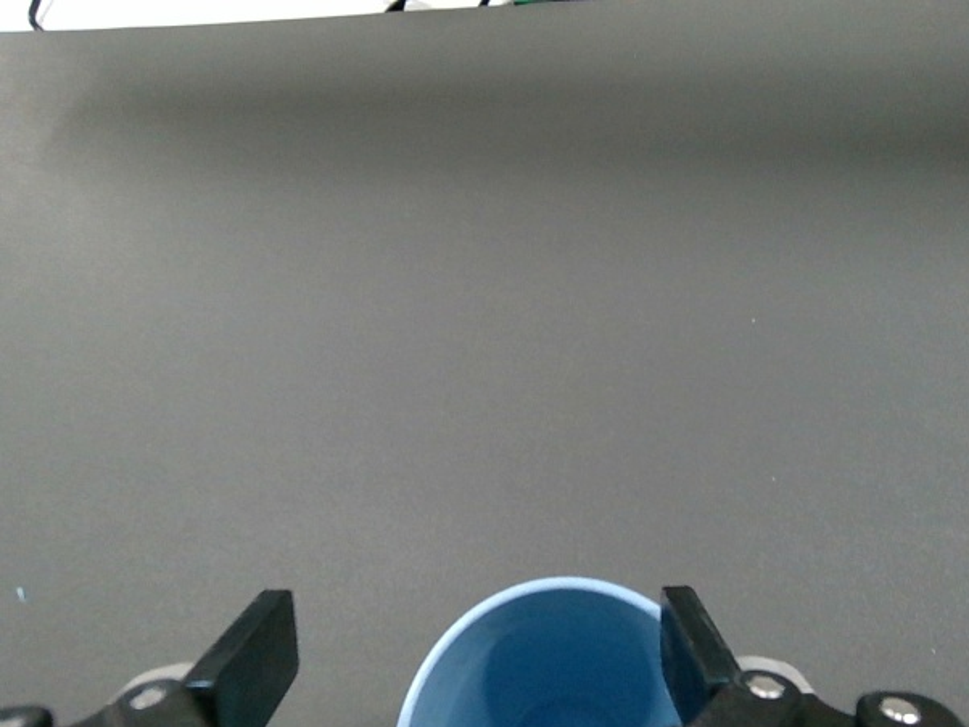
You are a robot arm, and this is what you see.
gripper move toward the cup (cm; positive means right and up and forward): 2, -4, 5
